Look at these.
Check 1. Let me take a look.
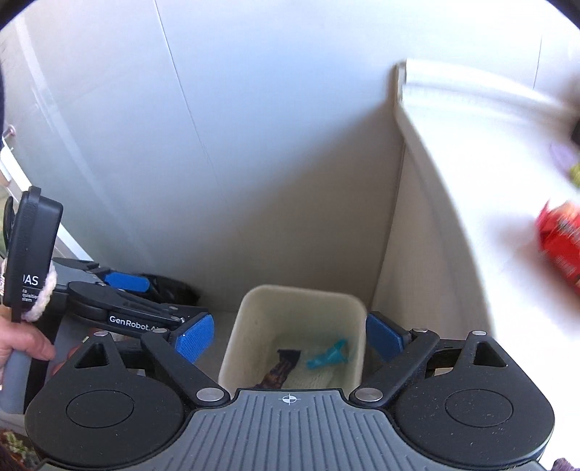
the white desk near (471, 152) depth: 0.240 meters
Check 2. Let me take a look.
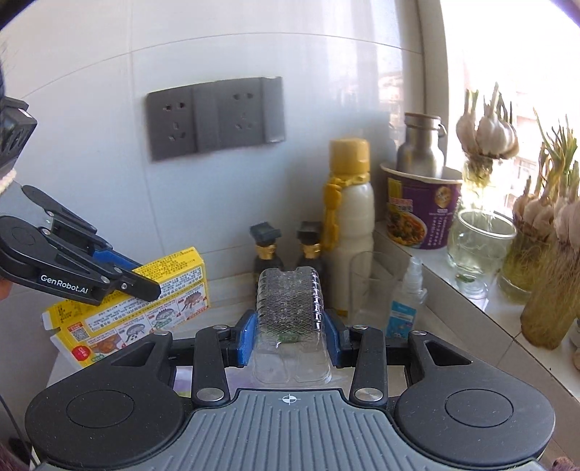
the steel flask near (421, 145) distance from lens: 0.288 meters
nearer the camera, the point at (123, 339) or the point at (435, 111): The point at (123, 339)
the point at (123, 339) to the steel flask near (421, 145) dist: 0.378 meters
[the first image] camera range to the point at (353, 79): 0.304 meters
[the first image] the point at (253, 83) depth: 0.322 meters
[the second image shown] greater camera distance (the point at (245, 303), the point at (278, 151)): The point at (245, 303)
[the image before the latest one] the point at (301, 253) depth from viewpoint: 0.606 meters
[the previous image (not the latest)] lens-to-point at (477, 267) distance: 0.162 meters
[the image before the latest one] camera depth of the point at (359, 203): 0.476 meters
